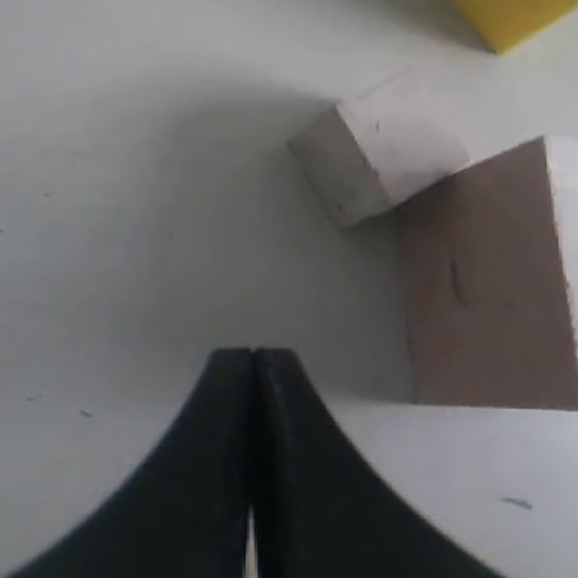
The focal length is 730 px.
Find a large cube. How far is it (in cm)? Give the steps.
Location: (569, 262)
Opposite edges: (568, 140), (568, 408)
Apparent size = 408 - 140 = 268 px
Physical size ~ 7.8 cm
Depth = focal length * physical size / apparent size = 730 * 7.8 / 268 = 21.2 cm
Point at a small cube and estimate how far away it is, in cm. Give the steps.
Location: (372, 151)
Opposite edges: (314, 186), (428, 118)
Apparent size = sqrt((428 - 314)**2 + (186 - 118)**2) = 133 px
Physical size ~ 4.8 cm
Depth = focal length * physical size / apparent size = 730 * 4.8 / 133 = 26.3 cm
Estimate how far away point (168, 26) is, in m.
0.272
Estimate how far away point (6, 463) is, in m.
0.218
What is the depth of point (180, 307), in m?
0.247
